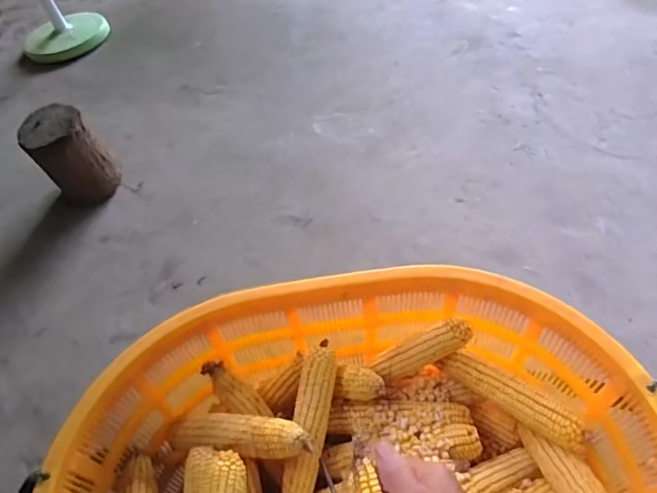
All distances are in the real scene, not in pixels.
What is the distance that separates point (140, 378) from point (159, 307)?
1.532ft

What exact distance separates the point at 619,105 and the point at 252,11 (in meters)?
1.359

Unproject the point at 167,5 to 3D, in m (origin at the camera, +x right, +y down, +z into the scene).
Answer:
(-0.656, -0.977, 2.025)

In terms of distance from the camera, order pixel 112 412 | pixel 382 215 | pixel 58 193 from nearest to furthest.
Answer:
pixel 112 412 → pixel 382 215 → pixel 58 193

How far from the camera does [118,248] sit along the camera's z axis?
1.164m

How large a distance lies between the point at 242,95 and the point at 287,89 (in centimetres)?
14.3

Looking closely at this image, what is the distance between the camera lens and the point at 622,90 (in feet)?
4.645

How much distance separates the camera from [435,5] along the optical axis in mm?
1844

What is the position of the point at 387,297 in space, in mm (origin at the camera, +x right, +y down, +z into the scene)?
(78, 69, 667)

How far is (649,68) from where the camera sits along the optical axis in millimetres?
1472

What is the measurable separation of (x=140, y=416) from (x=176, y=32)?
64.54 inches

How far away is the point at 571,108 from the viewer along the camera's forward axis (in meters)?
1.391

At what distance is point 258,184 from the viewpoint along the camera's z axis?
1.303 metres

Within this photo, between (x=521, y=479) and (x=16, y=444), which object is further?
(x=16, y=444)

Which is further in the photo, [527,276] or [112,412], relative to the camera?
[527,276]

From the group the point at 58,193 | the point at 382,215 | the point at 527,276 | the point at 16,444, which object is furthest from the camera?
the point at 58,193

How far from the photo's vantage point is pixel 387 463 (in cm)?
38.6

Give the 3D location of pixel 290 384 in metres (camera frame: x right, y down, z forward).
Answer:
(-0.053, 0.194, 0.703)

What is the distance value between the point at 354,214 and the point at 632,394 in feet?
2.295

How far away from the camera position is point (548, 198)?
3.863 ft

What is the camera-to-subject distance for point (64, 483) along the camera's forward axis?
0.526m

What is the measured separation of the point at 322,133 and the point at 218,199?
35.0 centimetres

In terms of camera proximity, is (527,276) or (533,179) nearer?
(527,276)
